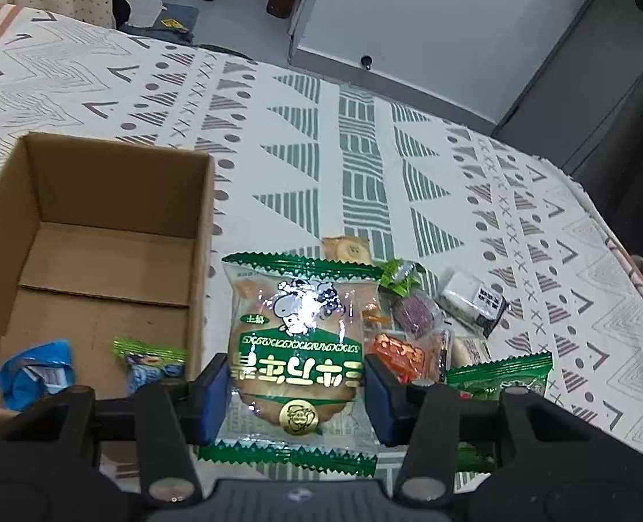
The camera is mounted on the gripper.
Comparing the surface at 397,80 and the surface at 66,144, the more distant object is the surface at 397,80.
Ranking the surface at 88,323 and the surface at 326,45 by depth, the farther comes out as the surface at 326,45.
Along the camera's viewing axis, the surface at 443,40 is 1.41 meters out.
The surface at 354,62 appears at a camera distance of 1.51 meters.
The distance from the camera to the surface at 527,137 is 1.51 meters.
